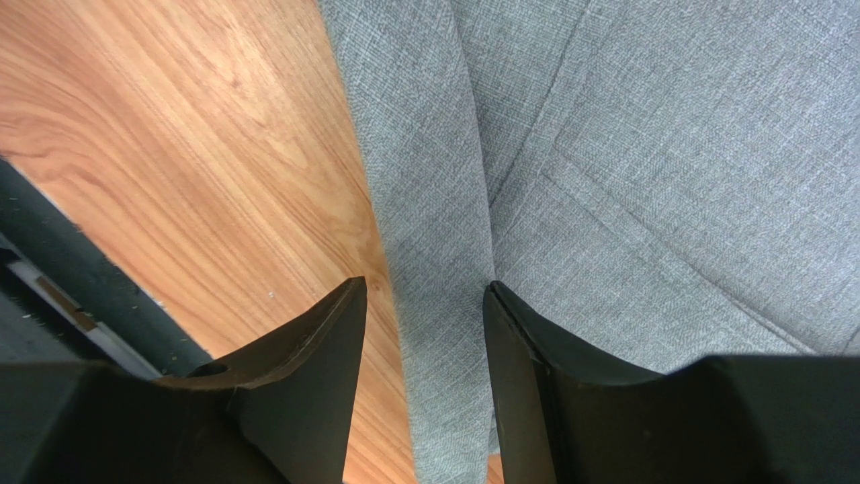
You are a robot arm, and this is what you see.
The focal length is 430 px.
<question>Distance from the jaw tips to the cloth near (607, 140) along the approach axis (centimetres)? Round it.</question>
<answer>Approx. 5 centimetres.</answer>
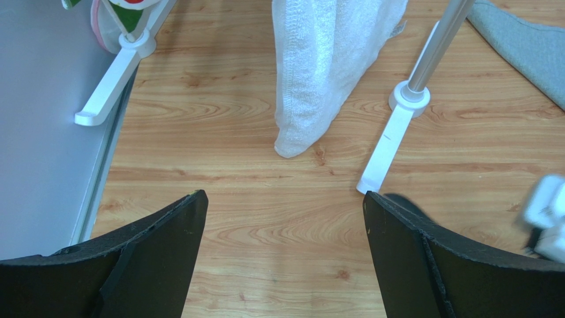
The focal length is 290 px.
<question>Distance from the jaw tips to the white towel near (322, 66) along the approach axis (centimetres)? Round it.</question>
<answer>Approx. 16 centimetres.</answer>
